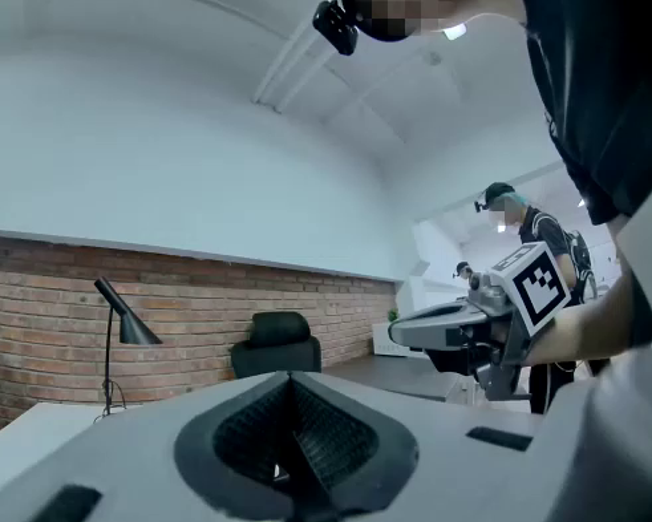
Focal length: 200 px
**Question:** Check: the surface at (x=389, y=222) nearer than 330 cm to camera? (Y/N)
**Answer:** Y.

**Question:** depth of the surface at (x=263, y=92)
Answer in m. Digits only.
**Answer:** 1.302

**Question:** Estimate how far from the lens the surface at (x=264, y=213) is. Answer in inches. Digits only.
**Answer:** 42.5

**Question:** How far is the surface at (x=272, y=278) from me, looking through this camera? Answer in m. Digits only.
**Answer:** 1.161

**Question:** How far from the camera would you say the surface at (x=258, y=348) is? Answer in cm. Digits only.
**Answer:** 89.0

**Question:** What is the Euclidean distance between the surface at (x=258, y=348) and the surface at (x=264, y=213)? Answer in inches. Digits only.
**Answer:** 28.8

